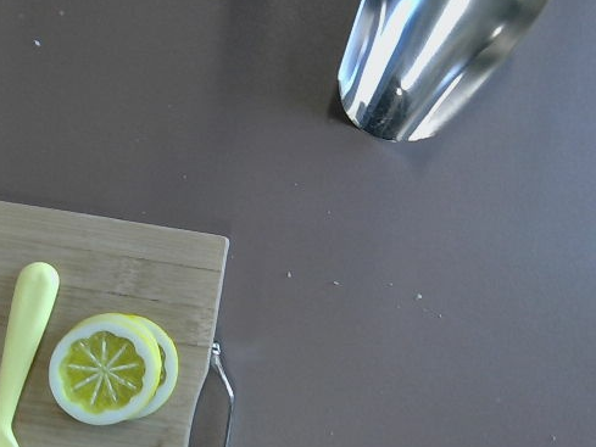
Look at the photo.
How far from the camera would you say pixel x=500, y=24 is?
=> 33.2 centimetres
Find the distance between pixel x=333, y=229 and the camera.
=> 34.5 centimetres
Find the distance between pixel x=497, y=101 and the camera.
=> 35.8 centimetres
